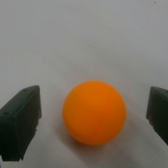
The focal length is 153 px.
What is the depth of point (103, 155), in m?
0.109
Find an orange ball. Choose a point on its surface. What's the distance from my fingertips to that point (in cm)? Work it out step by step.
Where the fingertips would meet: at (92, 92), depth ~ 11.2 cm
Orange ball: at (93, 112), depth ~ 9.2 cm
Ahead = object depth - fingertip depth = 9.2 - 11.2 = -2.0 cm
Right of the fingertips ~ -0.1 cm
Down from the fingertips ~ 1.1 cm
Distance = sqrt(ahead**2 + right**2 + down**2) = sqrt((-2.0)**2 + (-0.1)**2 + 1.1**2) = 2.3 cm
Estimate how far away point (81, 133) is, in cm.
9.2
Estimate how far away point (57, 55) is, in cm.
15.0
